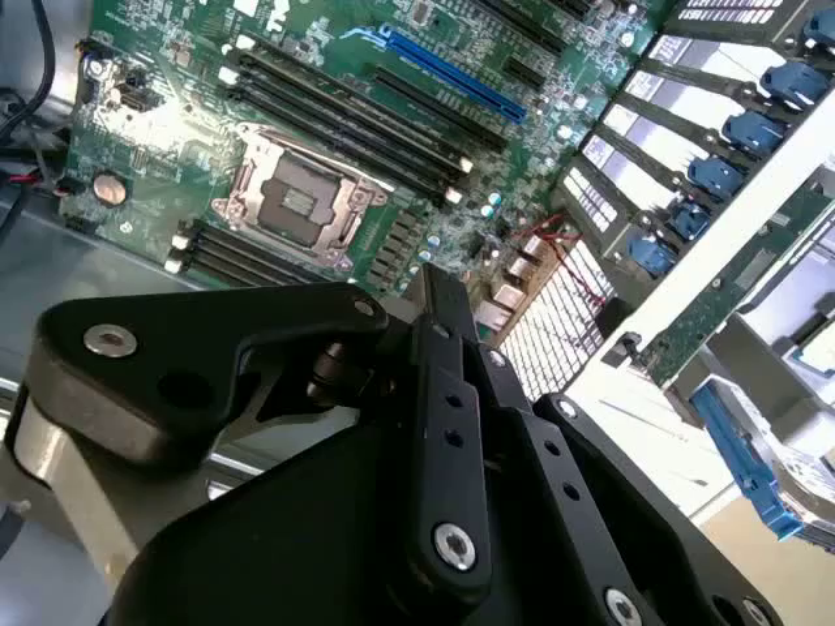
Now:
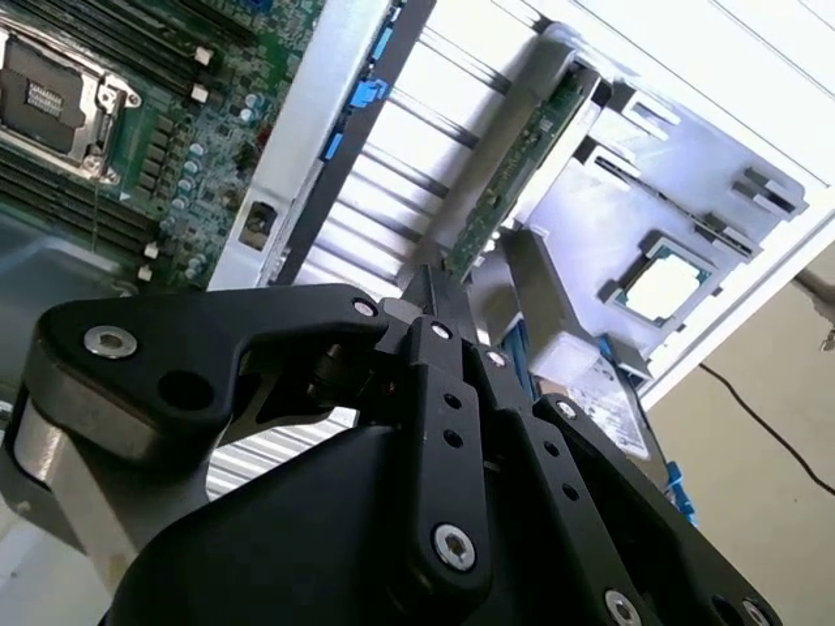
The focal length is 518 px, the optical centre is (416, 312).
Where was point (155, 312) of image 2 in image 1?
on the gripper
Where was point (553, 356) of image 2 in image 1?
[811, 433]
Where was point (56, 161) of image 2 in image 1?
[298, 253]
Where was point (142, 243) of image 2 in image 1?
hidden
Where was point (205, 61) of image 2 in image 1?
[467, 169]
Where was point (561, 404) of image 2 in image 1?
on the gripper
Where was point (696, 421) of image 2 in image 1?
hidden
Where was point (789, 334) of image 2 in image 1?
out of view
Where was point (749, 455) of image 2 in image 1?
hidden
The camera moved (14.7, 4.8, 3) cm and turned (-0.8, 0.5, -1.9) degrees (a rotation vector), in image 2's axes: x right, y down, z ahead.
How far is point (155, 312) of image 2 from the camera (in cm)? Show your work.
Same point in image 1: it moves with the camera, so can't triangulate
Estimated depth ≈ 7.9 cm
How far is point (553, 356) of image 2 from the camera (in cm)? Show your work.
Same point in image 1: (811, 433)
Lens distortion: small
Corrected for the turn = (811, 433) rotated by (0.8, -0.5, 1.9) degrees = (799, 437)
Parallax in x = 799 - 553 = 246 px
Pixels from centre = 799 - 416 = 383 px
Depth = (focal length × move right - pixels from centre × move ahead) / parallax = (518 × 14.7 - 383 × 3) / 246 = (7614.6 - 1149) / 246 = 6465.6 / 246 = 26.3 cm
